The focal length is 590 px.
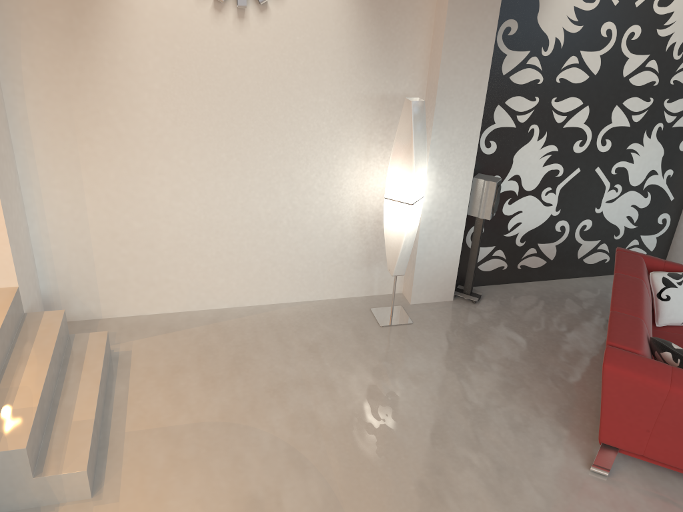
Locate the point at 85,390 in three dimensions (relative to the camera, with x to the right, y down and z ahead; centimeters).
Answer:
(-155, 81, 357)

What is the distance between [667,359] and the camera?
3.44m

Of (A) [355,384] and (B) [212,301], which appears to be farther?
(B) [212,301]

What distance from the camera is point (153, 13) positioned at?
3.78 metres

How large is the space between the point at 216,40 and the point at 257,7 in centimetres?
35

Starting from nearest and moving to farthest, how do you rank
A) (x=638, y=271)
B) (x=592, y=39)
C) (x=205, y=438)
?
1. (x=205, y=438)
2. (x=638, y=271)
3. (x=592, y=39)

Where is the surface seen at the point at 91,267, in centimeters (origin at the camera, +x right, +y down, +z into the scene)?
(-187, 8, 442)

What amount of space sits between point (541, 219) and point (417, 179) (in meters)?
1.63

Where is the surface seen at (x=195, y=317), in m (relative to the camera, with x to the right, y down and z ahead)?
(-1.16, 0.49, 4.72)

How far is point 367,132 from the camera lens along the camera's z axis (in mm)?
4515

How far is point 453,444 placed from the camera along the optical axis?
3614mm

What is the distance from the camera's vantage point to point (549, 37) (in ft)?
15.0

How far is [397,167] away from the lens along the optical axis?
4.27 meters

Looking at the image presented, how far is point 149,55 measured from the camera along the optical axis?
3.89 m

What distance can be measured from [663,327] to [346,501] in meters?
2.67

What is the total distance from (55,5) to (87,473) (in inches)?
109

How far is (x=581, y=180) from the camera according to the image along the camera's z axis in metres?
5.23

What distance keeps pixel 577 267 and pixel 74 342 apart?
4.42 meters

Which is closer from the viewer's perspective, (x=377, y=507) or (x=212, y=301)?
(x=377, y=507)

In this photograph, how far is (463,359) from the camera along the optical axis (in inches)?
174

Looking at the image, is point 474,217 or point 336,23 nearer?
point 336,23

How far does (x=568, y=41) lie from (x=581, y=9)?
0.78 feet

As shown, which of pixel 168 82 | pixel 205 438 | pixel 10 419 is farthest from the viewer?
pixel 168 82
